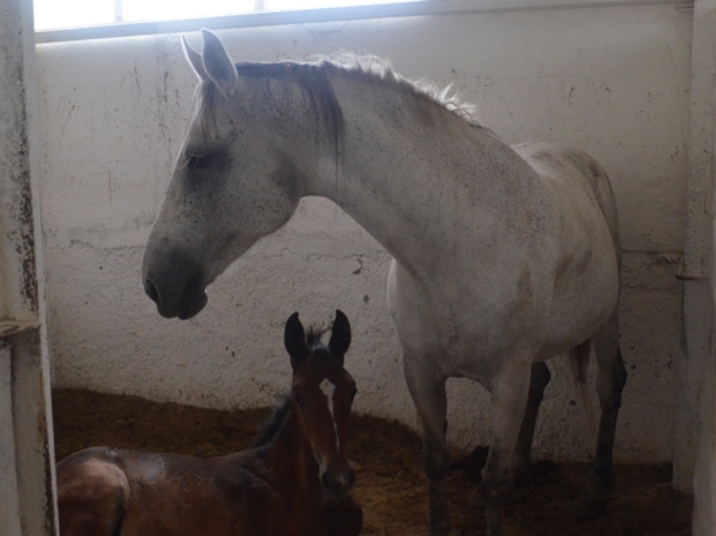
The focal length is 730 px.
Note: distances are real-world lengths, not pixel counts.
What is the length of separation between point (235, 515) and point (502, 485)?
0.87 metres

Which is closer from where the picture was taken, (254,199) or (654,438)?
(254,199)

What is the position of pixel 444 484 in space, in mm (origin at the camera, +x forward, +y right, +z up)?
(2617, 314, -788)

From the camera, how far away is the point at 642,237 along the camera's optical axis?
3.33 m

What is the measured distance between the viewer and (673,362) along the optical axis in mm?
3325

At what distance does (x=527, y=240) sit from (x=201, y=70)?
110 cm

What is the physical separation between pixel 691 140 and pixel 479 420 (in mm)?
1601

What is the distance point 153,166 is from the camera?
4032mm

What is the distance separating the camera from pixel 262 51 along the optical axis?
3721 millimetres

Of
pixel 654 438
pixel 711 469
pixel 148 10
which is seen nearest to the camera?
pixel 711 469

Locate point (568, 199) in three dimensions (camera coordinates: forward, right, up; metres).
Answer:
(2.63, 0.76, 0.25)

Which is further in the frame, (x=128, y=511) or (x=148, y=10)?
(x=148, y=10)

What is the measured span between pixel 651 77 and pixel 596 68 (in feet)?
0.79

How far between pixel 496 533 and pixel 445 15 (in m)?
2.34

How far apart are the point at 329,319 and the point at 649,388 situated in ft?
5.24

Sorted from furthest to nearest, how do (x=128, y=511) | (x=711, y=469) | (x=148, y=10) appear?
(x=148, y=10) > (x=128, y=511) > (x=711, y=469)

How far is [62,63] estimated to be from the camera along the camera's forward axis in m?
4.15

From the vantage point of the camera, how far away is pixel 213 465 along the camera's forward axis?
2553mm

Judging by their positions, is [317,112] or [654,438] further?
[654,438]

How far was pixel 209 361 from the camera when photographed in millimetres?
4052

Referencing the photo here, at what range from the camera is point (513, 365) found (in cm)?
227

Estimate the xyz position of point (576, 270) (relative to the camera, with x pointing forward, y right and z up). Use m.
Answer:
(2.56, 0.77, -0.01)

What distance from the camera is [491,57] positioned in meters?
3.42
